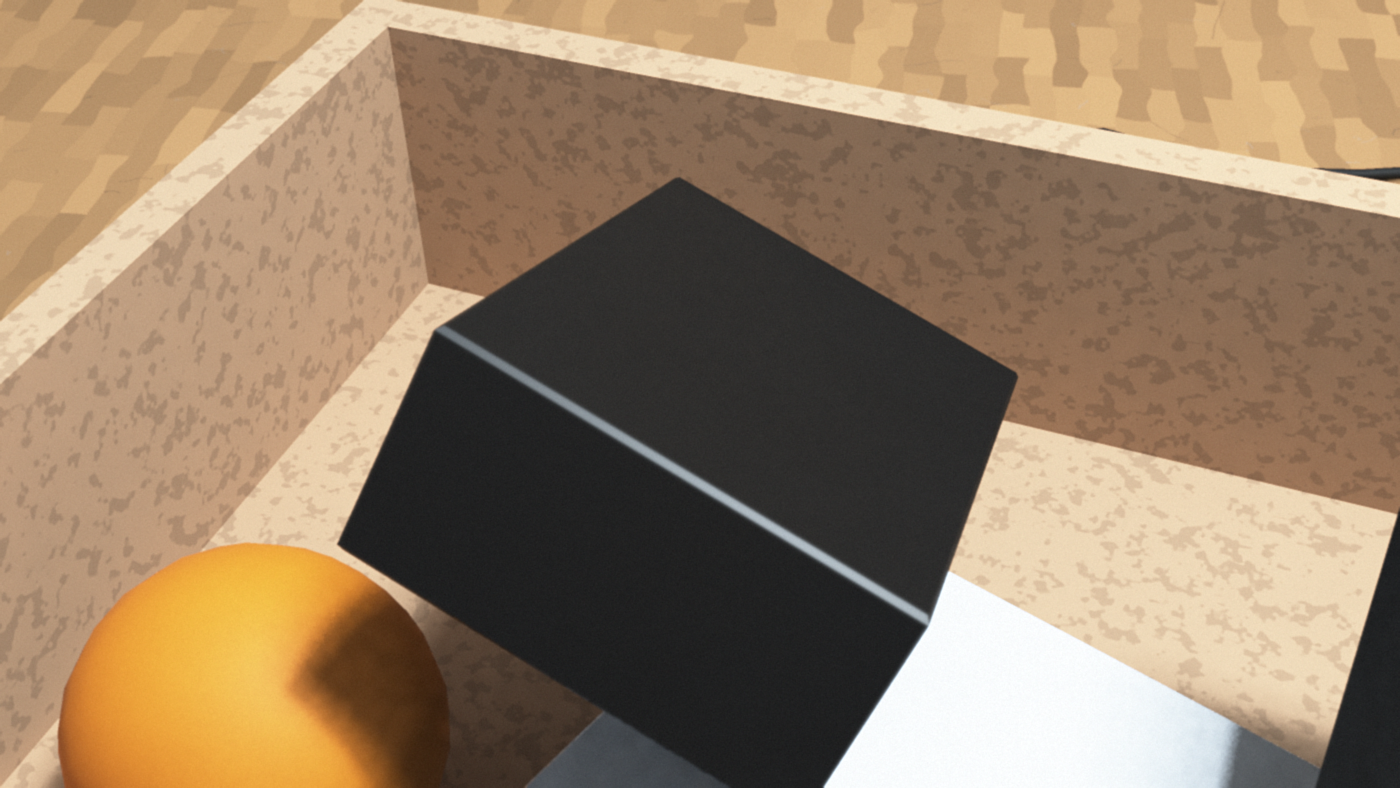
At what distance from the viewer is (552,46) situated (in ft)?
1.202

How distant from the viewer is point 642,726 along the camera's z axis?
0.220m

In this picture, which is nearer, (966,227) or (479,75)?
(966,227)

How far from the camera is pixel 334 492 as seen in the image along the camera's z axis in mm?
365

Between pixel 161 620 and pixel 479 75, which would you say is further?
pixel 479 75

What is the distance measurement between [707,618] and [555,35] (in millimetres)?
194

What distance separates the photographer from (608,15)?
20.92 inches

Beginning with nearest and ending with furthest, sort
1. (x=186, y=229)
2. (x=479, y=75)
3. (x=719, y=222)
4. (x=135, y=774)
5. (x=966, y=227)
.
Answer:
(x=135, y=774) → (x=719, y=222) → (x=186, y=229) → (x=966, y=227) → (x=479, y=75)

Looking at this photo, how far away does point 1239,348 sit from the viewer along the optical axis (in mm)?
343

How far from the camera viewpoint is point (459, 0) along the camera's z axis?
54.1cm

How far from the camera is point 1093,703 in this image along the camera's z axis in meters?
0.268

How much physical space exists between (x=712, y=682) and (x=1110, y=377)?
6.84 inches

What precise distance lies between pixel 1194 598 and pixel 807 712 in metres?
0.152

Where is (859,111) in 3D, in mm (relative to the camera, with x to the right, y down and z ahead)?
(33, -58, 344)

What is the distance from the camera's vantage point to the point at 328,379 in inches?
15.20

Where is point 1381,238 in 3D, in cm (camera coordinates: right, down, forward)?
(12.8, -2.9, 31.6)

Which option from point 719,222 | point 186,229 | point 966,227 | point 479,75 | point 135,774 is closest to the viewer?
point 135,774

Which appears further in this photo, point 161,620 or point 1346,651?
point 1346,651

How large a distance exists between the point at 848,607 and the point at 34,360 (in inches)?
6.34

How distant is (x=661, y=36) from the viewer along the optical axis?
521 mm

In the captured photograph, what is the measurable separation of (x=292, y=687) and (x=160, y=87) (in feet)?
0.995

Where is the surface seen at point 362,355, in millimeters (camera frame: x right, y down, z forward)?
(-80, -9, 399)

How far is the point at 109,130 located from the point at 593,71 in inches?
7.62
